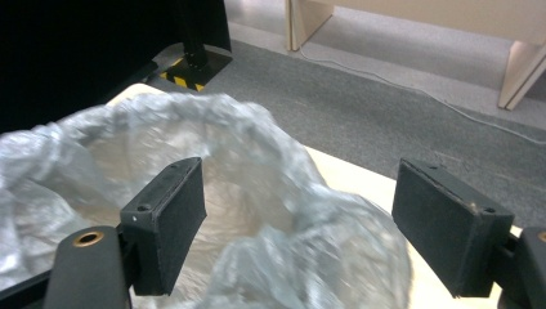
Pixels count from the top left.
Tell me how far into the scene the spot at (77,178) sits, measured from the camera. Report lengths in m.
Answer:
0.185 m
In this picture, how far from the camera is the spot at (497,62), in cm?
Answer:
161.2 cm
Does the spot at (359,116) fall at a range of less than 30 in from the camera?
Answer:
no
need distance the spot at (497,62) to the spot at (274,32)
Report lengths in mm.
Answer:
1367 mm
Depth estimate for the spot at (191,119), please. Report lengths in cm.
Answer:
18.9 cm
